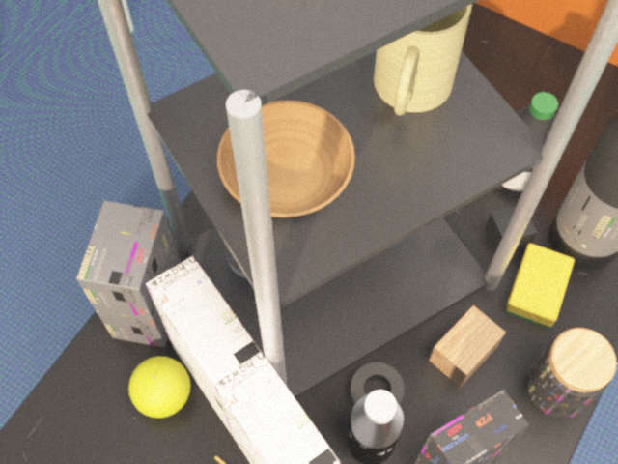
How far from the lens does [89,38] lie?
207.9 cm

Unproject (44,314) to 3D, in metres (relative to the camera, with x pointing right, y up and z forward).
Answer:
(-0.555, -0.173, 1.734)

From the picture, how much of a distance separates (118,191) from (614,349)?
3.977 ft

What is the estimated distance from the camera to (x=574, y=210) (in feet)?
3.158

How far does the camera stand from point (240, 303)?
1.009 meters

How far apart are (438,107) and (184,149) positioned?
244 millimetres

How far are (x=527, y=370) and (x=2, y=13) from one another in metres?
1.709

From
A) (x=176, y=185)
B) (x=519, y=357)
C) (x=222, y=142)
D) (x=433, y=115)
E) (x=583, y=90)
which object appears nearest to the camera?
(x=583, y=90)

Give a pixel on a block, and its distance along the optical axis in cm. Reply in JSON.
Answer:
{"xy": [466, 346], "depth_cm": 94.2}

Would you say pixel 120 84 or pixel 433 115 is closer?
pixel 433 115

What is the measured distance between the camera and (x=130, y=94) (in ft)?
2.492

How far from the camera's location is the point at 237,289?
3.336 ft

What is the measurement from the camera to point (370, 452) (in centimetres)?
86.3

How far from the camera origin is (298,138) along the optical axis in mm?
767

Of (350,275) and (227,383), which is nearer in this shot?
(227,383)

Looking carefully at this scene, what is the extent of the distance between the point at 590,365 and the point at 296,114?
1.338ft

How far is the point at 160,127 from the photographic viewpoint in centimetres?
78.0

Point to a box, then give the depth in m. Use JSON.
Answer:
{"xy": [127, 269], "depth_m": 0.848}

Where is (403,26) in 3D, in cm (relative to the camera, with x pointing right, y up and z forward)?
(5.3, 11.5, 46.3)
